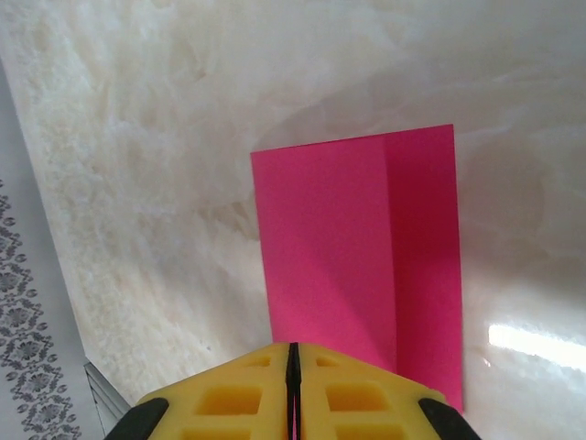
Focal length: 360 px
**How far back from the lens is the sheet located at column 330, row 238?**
121 mm.

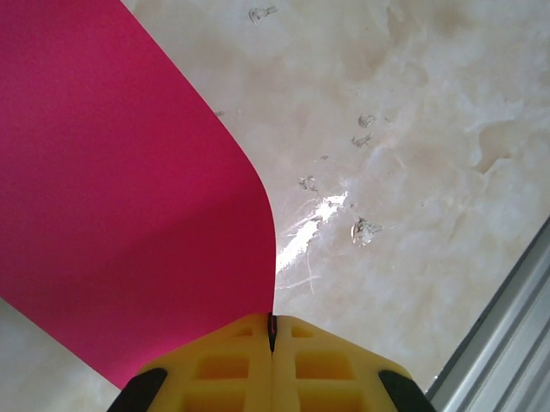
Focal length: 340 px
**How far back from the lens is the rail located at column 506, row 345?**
223 mm.

